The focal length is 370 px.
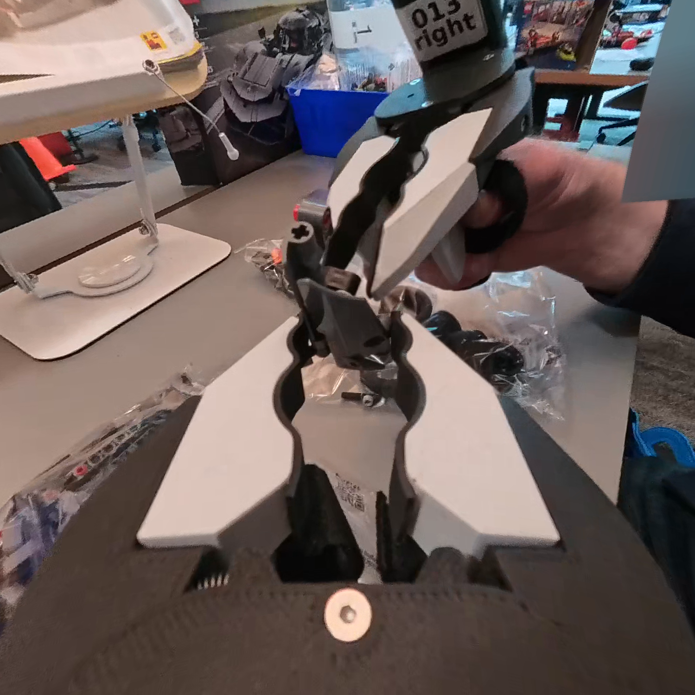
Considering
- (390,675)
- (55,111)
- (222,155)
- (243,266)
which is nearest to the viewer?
(390,675)

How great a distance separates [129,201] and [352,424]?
1.824 feet

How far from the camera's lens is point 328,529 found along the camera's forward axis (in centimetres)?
19.3

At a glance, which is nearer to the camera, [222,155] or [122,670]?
[122,670]

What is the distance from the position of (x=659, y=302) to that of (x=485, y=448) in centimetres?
28.7

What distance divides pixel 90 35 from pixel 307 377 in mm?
330

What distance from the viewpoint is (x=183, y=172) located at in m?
0.609

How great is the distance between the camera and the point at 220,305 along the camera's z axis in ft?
1.210

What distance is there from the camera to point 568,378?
0.272 meters

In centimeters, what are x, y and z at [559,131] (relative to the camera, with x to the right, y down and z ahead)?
(124.9, -126.1, 221.5)

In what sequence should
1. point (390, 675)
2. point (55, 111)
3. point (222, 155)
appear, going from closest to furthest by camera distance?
point (390, 675) → point (55, 111) → point (222, 155)

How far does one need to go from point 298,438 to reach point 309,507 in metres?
0.142

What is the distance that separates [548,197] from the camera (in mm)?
210

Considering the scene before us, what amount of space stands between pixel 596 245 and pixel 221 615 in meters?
0.287

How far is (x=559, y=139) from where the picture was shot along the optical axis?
216.3cm

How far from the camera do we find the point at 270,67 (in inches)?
24.29

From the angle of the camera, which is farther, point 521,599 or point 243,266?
point 243,266

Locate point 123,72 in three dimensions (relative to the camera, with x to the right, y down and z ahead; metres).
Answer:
(-0.181, -0.222, 0.310)

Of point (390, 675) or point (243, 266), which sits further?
point (243, 266)

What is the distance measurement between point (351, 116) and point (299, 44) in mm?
177

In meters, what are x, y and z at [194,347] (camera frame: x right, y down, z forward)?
(-0.132, 0.001, 0.326)

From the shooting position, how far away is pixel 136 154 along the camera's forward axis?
1.238 feet

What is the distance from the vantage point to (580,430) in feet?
0.787
